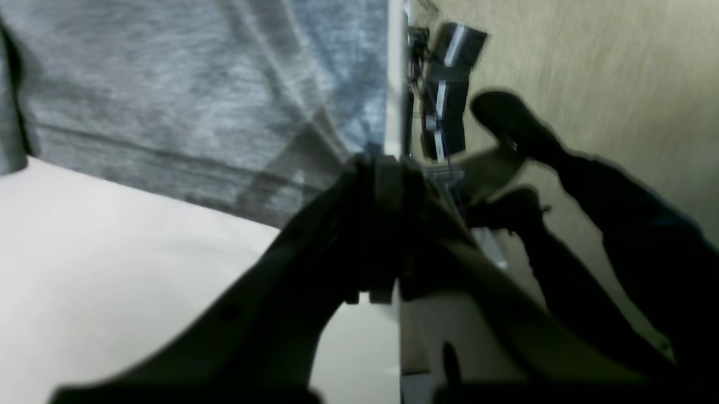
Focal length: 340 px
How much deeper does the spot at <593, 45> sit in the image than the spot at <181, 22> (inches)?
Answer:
around 30.7 inches
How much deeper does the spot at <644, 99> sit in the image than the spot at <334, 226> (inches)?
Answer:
around 37.5 inches
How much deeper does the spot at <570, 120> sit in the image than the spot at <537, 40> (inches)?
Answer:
around 5.9 inches
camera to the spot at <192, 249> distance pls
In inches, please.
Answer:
around 10.1 inches
